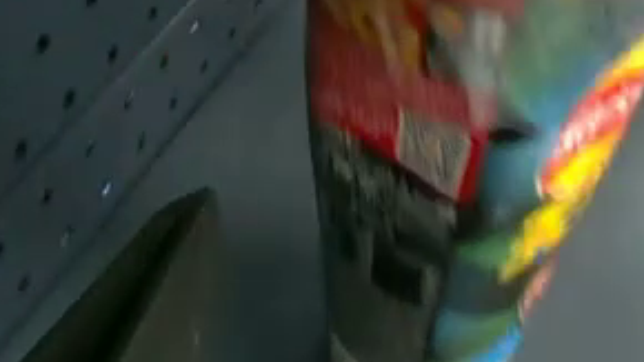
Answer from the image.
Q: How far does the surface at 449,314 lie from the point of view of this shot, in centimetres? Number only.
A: 17
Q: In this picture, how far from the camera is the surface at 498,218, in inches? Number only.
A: 6
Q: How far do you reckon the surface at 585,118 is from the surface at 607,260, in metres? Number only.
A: 0.19
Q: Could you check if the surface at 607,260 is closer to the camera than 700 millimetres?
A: Yep.
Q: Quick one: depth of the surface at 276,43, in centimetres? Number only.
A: 38
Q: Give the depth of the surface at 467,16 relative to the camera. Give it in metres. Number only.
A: 0.10
